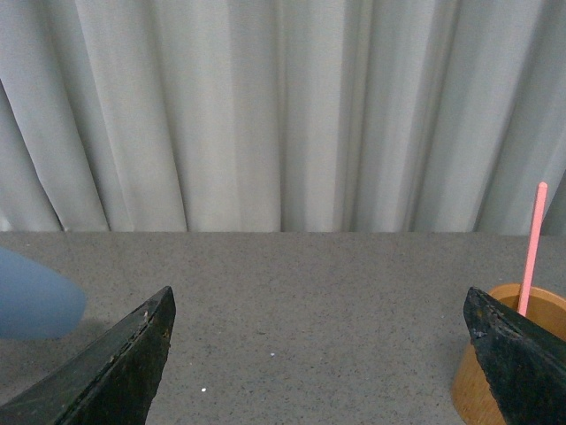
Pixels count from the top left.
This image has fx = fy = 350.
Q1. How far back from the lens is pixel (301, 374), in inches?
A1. 15.5

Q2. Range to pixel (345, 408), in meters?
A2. 0.358

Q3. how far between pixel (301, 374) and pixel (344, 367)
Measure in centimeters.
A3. 5.0

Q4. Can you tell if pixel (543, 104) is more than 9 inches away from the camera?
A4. Yes

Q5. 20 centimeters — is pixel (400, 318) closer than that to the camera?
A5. No

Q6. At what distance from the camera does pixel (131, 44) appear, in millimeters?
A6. 472

